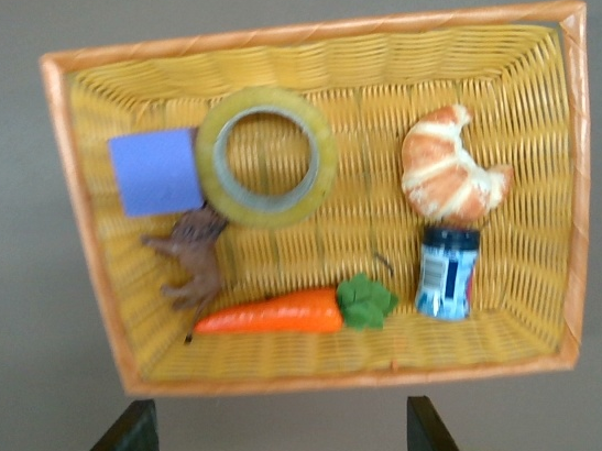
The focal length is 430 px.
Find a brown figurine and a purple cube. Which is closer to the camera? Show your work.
Brown figurine: at (194, 260), depth ≈ 38.0 cm
Purple cube: at (156, 171), depth ≈ 32.2 cm
Comparison: 32.2 < 38.0
Closer to the camera: purple cube
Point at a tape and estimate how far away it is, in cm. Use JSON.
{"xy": [266, 155], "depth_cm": 38.0}
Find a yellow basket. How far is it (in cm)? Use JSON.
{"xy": [320, 52], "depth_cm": 31.6}
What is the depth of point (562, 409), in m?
0.431
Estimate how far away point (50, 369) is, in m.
0.435
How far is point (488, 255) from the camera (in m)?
0.399
